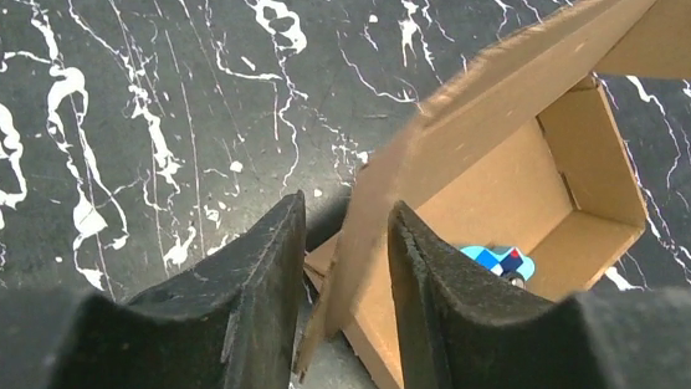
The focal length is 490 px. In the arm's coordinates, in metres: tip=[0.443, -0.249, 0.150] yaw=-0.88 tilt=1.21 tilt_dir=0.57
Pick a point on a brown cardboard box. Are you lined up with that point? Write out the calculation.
Brown cardboard box: pixel (512, 158)
Spot straight below the gripper: (277, 255)
Error right in the image ≈ 0.140 m
Error up in the image ≈ 0.062 m
Image right, in the arm's axes = (cos(yaw), sin(yaw)) = (cos(-0.88), sin(-0.88)) = (0.637, -0.771)
Image up, in the arm's axes = (-sin(yaw), cos(yaw)) = (0.771, 0.637)
Move = error right × image right + error up × image up = 0.140 × (0.637, -0.771) + 0.062 × (0.771, 0.637) = (0.137, -0.068) m
New position = tip + move = (0.443, -0.249) + (0.137, -0.068) = (0.580, -0.317) m
Length of the move = √(0.137² + (-0.068)²) = 0.153 m
Lined up (within 0.02 m)? 0.153 ≥ 0.02, so no
